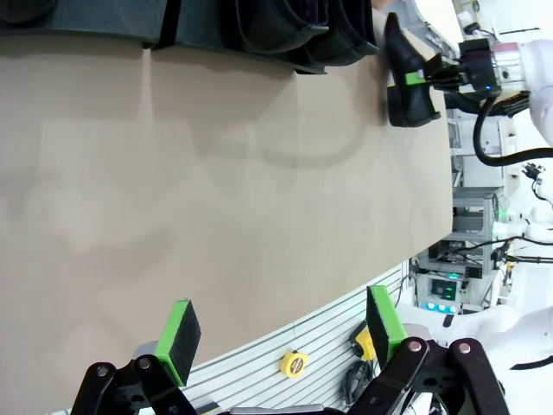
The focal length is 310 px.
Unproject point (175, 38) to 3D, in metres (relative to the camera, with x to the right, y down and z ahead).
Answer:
(-0.095, -0.165, 0.255)

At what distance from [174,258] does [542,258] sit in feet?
11.619

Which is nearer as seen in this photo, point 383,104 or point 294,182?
point 294,182

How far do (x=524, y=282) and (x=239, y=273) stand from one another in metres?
3.434

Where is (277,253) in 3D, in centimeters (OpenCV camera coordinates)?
(0.1, 5.6, 43.2)

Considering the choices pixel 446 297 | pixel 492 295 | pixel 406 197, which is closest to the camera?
pixel 406 197

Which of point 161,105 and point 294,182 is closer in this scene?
point 161,105

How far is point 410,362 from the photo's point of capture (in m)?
0.087

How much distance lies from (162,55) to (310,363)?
69.9 cm

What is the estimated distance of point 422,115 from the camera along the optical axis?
543 millimetres

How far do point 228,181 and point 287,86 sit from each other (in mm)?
172

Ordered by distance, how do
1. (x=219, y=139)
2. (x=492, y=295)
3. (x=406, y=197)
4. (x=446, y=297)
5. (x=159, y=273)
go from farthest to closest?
(x=446, y=297) → (x=492, y=295) → (x=406, y=197) → (x=219, y=139) → (x=159, y=273)

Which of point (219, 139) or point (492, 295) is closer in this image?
point (219, 139)

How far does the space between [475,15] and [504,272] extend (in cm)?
337.4

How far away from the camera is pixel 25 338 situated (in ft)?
0.727

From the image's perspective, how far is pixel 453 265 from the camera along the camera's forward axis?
2634 millimetres

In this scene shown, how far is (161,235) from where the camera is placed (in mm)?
324

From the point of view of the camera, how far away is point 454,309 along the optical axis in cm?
262.5

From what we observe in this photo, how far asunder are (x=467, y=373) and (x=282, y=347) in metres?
0.611

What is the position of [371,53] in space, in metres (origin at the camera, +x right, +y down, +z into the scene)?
(0.102, -0.173, 0.301)

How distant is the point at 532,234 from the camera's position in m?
2.404

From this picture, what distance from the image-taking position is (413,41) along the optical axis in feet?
2.394

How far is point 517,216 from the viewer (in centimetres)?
268.2
